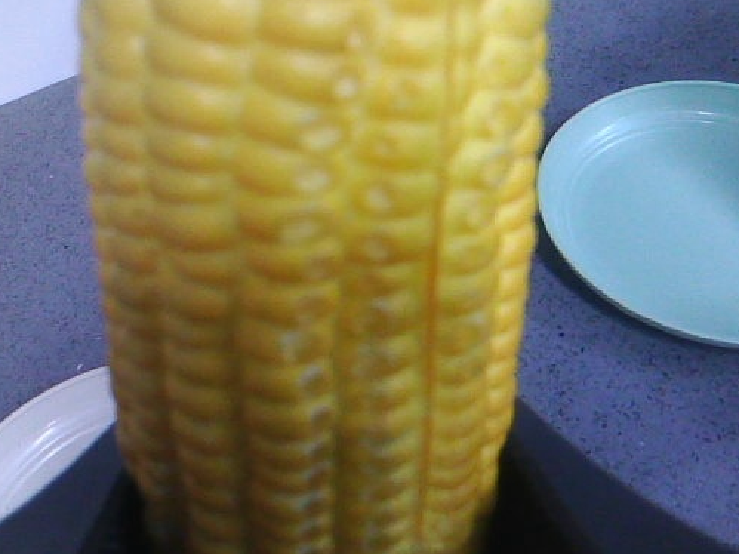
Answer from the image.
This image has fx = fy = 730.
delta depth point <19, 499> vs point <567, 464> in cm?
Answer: 28.3
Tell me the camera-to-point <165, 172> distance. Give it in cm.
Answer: 6.8
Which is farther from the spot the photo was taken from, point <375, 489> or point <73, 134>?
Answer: point <73, 134>
